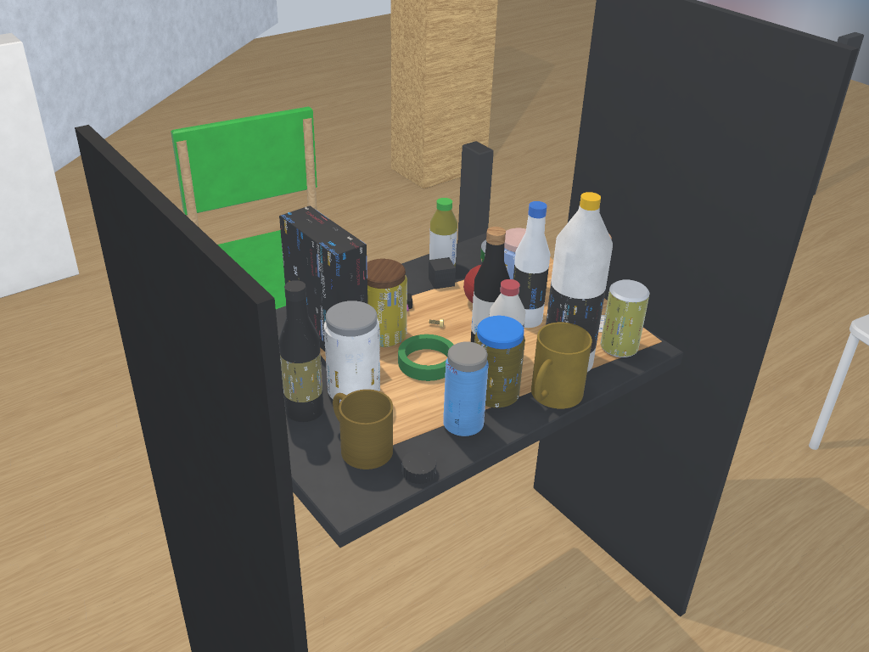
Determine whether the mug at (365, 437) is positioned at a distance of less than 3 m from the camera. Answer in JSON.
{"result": true}
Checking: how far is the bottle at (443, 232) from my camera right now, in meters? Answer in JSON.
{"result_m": 1.67}
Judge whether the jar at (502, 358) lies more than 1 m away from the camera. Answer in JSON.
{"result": true}
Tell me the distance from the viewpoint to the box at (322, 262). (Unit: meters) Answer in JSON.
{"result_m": 1.39}
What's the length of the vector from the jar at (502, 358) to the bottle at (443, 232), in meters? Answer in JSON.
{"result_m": 0.41}
